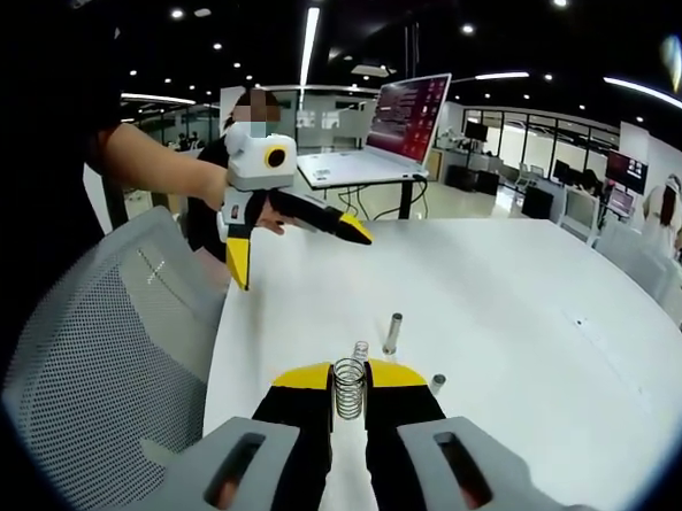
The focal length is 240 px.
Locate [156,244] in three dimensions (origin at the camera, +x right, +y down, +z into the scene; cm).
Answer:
(-23.3, -1.5, 24.5)

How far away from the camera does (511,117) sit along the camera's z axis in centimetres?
422.1

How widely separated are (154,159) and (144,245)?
0.124m

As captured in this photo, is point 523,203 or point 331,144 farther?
point 331,144

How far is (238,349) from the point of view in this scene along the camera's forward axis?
26.2 centimetres

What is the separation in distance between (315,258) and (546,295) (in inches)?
18.78

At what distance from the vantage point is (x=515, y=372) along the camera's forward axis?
0.727ft

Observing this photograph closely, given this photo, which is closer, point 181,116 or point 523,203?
point 523,203

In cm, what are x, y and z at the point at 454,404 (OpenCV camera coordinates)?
(11.9, 15.6, 19.9)

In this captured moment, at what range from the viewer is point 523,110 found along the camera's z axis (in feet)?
12.609

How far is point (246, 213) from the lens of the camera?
24.1cm

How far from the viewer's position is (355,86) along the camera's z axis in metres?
4.855

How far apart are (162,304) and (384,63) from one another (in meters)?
5.748

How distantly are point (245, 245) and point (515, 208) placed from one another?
527.4 cm

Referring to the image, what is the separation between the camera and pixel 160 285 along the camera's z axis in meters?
0.234

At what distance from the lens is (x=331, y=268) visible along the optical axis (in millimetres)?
433

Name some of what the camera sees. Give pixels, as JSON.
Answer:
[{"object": "grey mesh chair", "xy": [113, 354]}]

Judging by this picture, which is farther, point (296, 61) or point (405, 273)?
point (296, 61)
